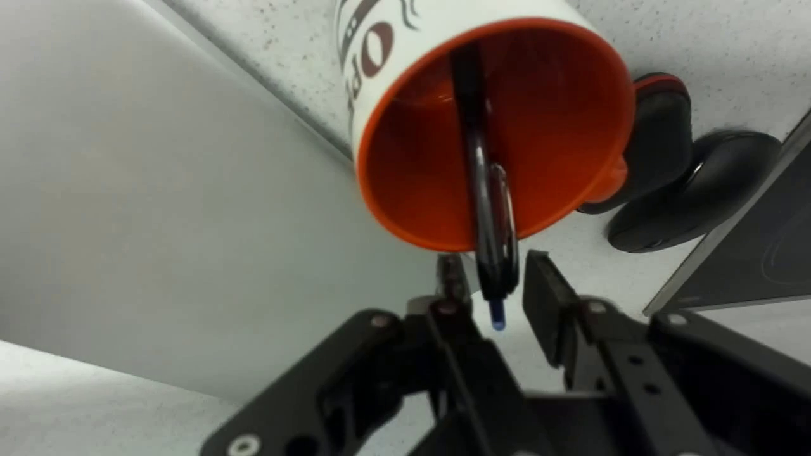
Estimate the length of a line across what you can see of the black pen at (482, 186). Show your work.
True size ~ 1.4 cm
Opposite edges: (469, 188), (508, 183)
Apparent size = sqrt((508 - 469)**2 + (188 - 183)**2) = 39 px
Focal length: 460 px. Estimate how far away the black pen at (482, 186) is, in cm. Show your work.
Distance = focal length * true size / apparent size = 460 * 1.4 / 39 = 16.5 cm
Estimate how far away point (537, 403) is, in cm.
9.3
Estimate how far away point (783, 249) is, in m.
0.384
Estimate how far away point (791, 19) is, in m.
0.235
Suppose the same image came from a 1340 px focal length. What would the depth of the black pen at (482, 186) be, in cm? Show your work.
Distance = focal length * true size / apparent size = 1340 * 1.4 / 39 = 48.1 cm
